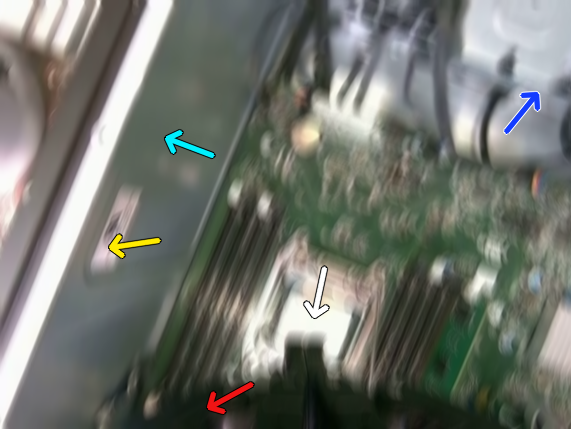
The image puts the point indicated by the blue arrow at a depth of twenty-four centimetres.
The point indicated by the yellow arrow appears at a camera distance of fourteen centimetres.
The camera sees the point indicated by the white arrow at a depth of twenty-three centimetres.
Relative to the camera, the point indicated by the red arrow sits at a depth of ten centimetres.
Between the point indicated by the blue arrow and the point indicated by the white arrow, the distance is twenty-two centimetres.
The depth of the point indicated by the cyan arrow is fourteen centimetres.
